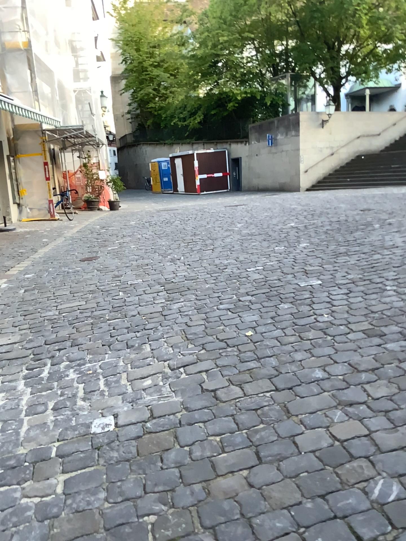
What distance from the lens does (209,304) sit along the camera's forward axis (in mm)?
4031

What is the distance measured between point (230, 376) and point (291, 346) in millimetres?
528

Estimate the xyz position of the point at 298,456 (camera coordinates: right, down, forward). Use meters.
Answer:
(0.41, 0.82, 1.92)

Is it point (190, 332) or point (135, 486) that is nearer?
point (135, 486)

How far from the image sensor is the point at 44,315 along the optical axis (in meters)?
4.28

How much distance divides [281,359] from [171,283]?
7.31 ft

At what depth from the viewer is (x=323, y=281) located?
14.1 ft

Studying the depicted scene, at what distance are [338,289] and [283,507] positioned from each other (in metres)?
2.57

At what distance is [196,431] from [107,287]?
2998 mm

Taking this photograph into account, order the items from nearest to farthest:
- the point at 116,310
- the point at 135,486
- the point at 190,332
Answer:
the point at 135,486
the point at 190,332
the point at 116,310

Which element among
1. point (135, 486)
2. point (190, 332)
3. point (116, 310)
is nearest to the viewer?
point (135, 486)

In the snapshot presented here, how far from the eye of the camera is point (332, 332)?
3117mm

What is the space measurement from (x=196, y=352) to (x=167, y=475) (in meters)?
1.19

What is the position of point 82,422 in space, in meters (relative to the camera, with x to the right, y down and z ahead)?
(-0.64, 0.85, 2.41)

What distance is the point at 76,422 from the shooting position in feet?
7.93

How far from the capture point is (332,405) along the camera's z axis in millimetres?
2246

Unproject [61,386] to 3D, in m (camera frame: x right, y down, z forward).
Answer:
(-0.90, 0.78, 2.86)

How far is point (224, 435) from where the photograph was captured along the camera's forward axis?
2.13m

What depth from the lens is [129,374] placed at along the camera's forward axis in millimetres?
2891

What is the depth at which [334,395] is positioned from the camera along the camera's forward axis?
2.34 meters

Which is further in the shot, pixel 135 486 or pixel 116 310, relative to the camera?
pixel 116 310

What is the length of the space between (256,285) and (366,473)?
8.99 feet
